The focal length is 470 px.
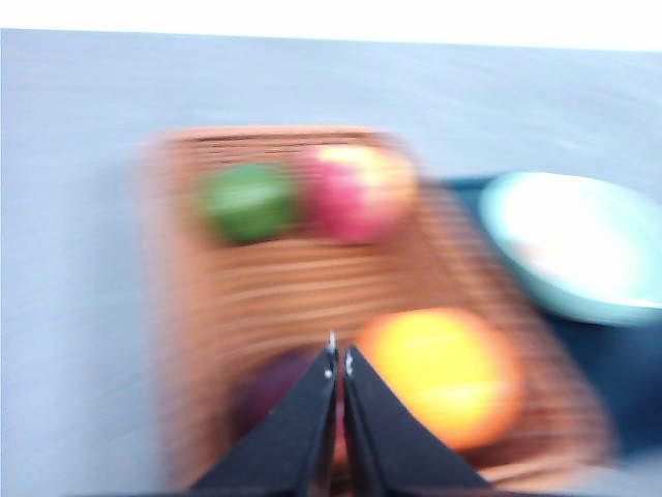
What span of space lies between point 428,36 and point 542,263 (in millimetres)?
499

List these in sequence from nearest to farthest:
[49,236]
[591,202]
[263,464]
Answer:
[263,464]
[49,236]
[591,202]

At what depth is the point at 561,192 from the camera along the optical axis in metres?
0.394

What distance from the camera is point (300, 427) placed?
85mm

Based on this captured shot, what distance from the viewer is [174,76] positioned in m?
0.561

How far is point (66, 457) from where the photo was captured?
247mm

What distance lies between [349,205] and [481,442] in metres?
0.176

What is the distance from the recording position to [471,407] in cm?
22.5

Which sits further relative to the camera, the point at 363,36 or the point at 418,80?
the point at 363,36

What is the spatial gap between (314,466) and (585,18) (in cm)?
91.8

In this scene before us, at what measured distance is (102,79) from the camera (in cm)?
53.3

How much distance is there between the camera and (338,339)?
12.12 inches

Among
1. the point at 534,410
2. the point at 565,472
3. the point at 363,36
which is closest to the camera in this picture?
the point at 565,472

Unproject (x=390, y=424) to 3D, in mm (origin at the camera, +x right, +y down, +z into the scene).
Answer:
(8, 32, 86)

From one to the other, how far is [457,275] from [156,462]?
218mm

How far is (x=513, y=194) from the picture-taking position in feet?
1.272

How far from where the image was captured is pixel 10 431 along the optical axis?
0.828 ft

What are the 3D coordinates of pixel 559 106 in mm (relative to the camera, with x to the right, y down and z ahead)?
(289, -191, 637)

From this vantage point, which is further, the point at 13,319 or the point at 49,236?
the point at 49,236

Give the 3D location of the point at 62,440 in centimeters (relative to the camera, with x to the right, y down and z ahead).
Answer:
(-15.1, 10.4, 25.3)

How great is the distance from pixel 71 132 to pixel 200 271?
0.882 feet

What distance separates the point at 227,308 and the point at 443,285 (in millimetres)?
153

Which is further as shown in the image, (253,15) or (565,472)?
(253,15)
